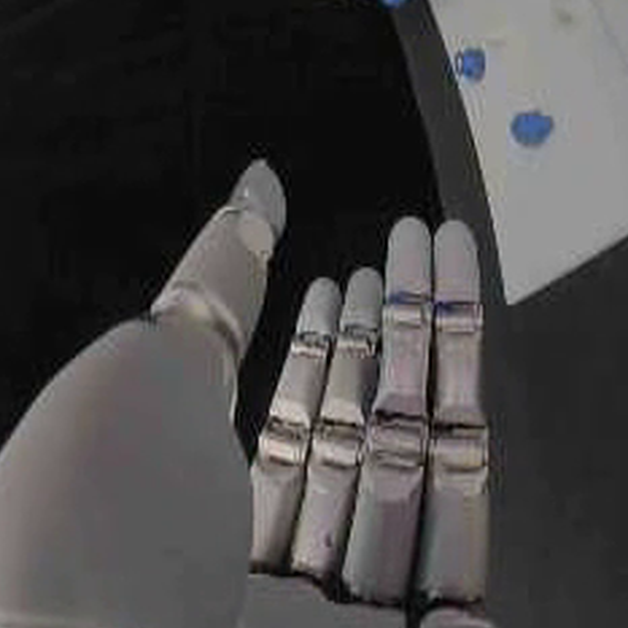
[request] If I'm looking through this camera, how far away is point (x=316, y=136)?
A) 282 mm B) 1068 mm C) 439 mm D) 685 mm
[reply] D
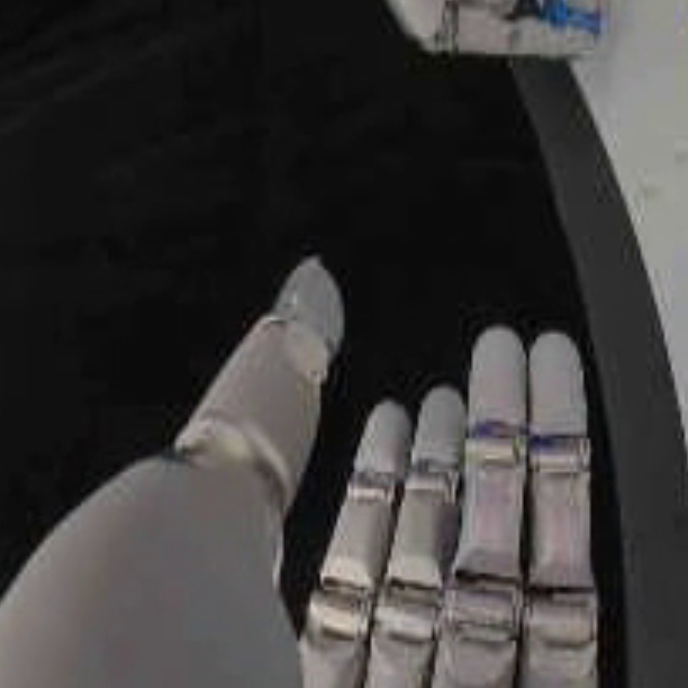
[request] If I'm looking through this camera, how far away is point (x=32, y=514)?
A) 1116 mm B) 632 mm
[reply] B
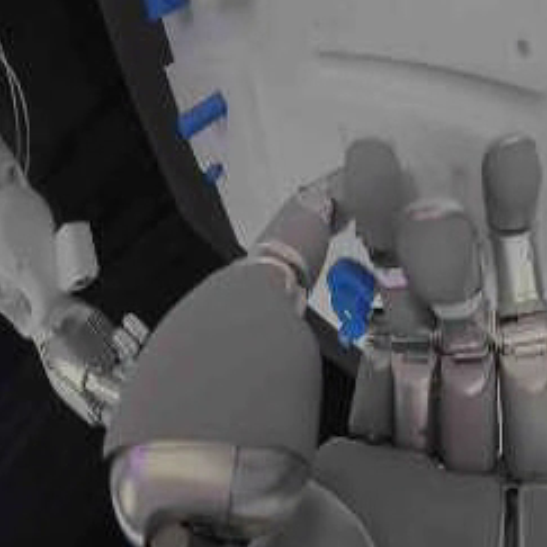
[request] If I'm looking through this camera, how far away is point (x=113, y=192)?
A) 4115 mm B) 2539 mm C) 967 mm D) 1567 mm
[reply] C
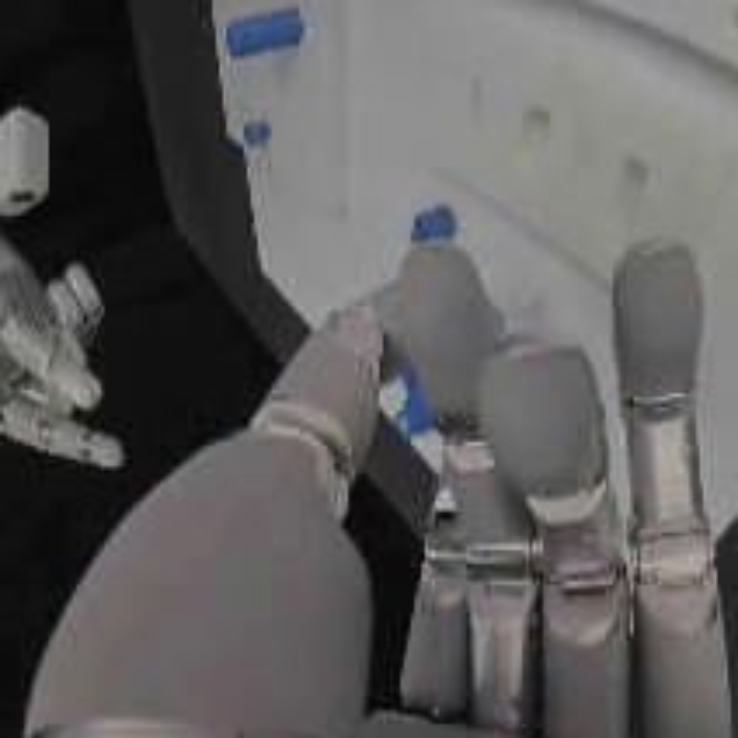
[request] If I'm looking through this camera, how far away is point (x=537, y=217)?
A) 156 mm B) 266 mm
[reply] A
